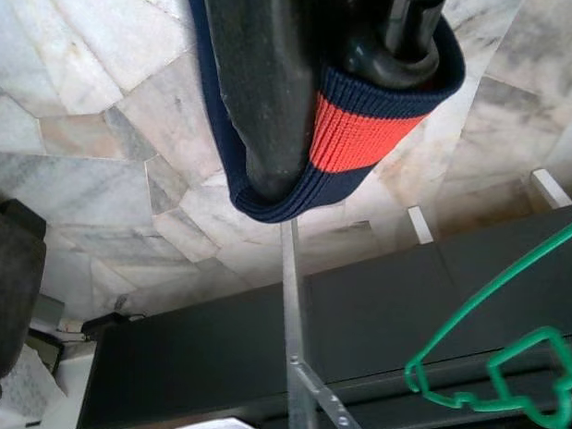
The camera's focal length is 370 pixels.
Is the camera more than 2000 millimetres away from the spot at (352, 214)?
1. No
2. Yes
1

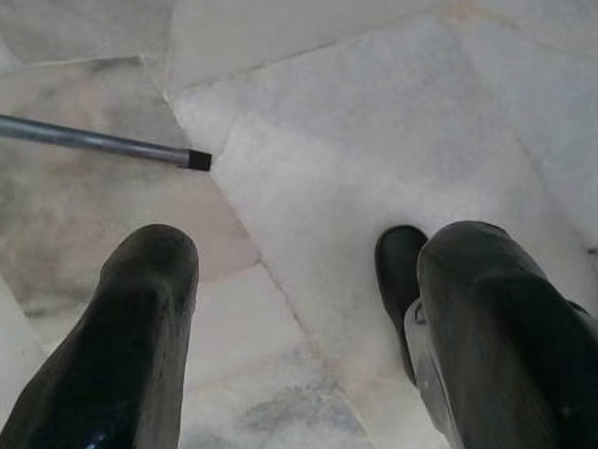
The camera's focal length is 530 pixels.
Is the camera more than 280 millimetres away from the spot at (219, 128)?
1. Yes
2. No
1

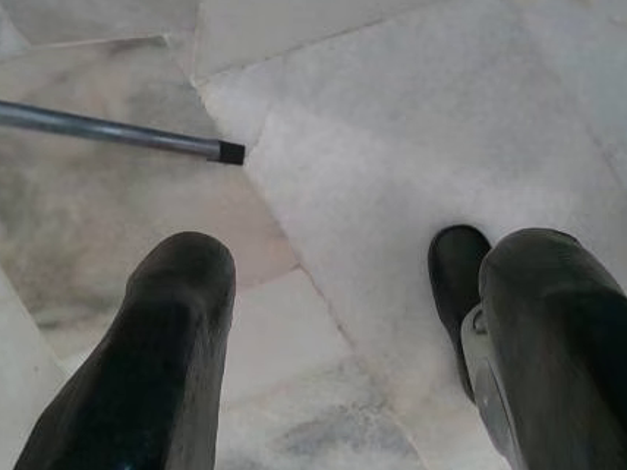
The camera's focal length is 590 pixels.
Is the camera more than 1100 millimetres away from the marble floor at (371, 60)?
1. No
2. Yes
1

